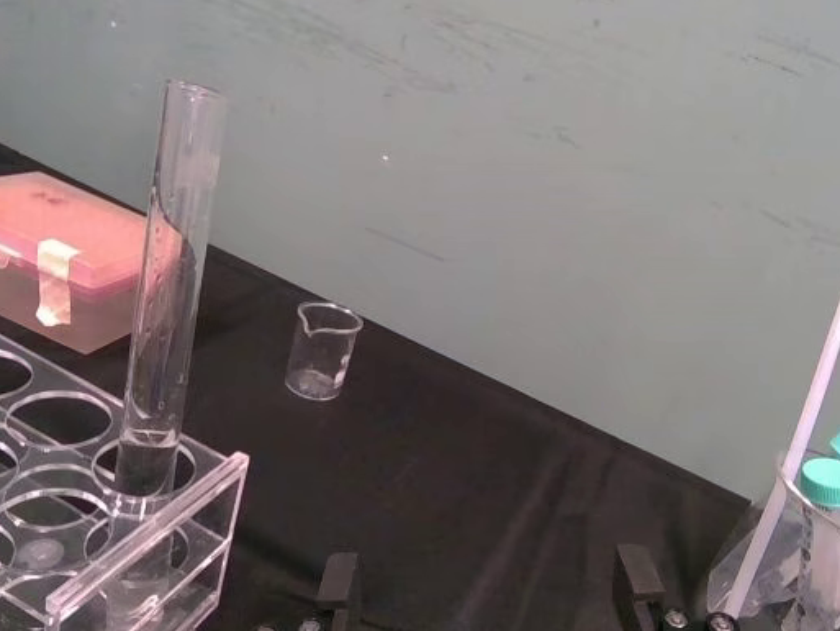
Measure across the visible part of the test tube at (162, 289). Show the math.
True span ≈ 1.8 cm
Endpoints: (139, 286), (199, 294)
Span in the image = sqrt((199 - 139)^2 + (294 - 286)^2) = 61 px
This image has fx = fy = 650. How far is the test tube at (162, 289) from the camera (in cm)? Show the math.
Depth = focal length * true span / span in the image = 650 * 1.8 / 61 = 19.2 cm
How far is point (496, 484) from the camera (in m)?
0.381
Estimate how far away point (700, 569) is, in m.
0.370
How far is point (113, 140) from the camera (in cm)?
88.9
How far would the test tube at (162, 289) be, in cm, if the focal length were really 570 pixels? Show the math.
Depth = focal length * true span / span in the image = 570 * 1.8 / 61 = 16.8 cm
